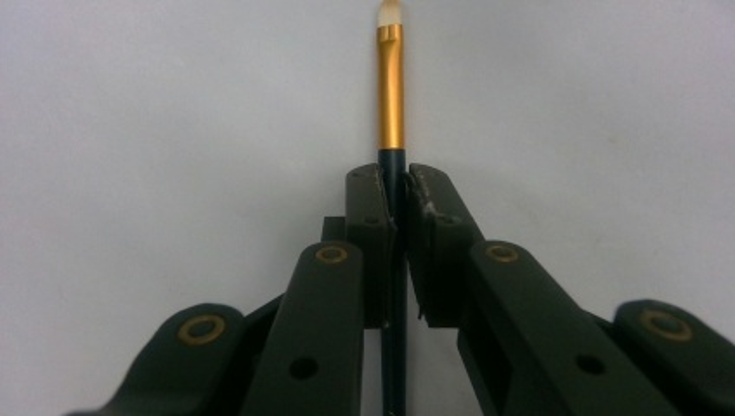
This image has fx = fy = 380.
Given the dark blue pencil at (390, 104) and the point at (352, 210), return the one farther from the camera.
The dark blue pencil at (390, 104) is further away.
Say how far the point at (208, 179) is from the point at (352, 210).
Roughly 0.053 meters in a straight line.
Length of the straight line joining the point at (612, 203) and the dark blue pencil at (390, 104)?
~0.071 meters
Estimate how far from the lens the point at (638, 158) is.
I'd say 0.109 meters.
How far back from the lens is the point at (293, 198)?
Looks like 0.110 meters.
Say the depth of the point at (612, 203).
It's 0.109 meters away.
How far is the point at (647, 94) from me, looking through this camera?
About 0.110 meters.
